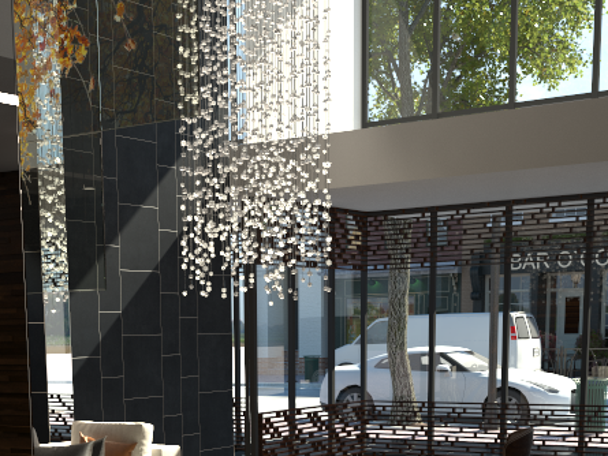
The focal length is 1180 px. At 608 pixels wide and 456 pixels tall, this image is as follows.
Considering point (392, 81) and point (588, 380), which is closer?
point (588, 380)

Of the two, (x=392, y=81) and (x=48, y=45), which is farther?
(x=392, y=81)

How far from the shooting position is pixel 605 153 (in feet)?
33.8

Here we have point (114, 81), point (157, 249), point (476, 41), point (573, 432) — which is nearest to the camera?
point (114, 81)

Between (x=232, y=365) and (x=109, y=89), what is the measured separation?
295 inches

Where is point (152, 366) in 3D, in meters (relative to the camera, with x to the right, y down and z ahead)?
(-1.36, 1.22, 10.67)

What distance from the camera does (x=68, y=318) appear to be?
9.79m

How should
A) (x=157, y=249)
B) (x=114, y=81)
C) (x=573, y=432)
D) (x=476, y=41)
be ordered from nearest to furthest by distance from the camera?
(x=114, y=81)
(x=157, y=249)
(x=573, y=432)
(x=476, y=41)

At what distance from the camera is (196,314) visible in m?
11.3

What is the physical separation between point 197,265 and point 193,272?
106cm

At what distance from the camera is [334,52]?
13.7 metres

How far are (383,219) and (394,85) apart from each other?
1426 millimetres

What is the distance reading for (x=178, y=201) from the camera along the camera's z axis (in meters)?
11.2

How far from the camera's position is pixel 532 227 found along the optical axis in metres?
13.0

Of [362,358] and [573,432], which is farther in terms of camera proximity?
[362,358]

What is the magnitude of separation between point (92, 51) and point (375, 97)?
9.75 m

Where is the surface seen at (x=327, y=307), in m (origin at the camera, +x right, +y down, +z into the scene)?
(0.26, 0.88, 13.35)

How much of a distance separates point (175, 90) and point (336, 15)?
966 centimetres

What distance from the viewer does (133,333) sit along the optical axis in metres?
10.5

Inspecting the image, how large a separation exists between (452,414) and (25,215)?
9.31 metres

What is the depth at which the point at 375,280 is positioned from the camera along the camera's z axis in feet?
45.8

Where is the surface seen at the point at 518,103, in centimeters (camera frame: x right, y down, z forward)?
(220, -121, 1322)

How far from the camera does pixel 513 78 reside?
1326 cm
